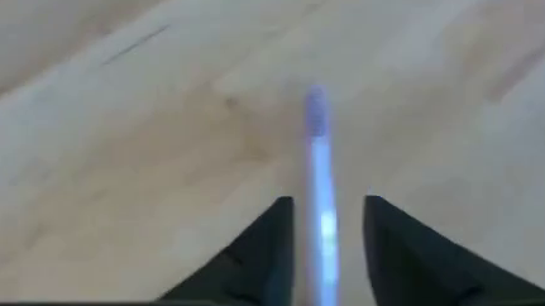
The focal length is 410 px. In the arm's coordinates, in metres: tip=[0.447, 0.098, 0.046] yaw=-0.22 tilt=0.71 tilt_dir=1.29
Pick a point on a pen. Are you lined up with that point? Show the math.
Pen: at (320, 176)
Going straight down, the gripper lands at: (318, 244)
Error right in the picture ≈ 0.000 m
Error up in the picture ≈ 0.028 m
Picture right, in the arm's axes = (cos(yaw), sin(yaw)) = (cos(-0.22), sin(-0.22)) = (0.976, -0.218)
Picture up, in the arm's axes = (-sin(yaw), cos(yaw)) = (0.218, 0.976)
Move = error right · picture right + error up · picture up = 0.000 · (0.976, -0.218) + 0.028 · (0.218, 0.976) = (0.006, 0.027) m
New position = tip + move = (0.447, 0.098) + (0.006, 0.027) = (0.453, 0.125) m
Distance to move = √(0.006² + 0.027²) = 0.028 m
Lined up (within 0.02 m)? 0.028 ≥ 0.02, so no
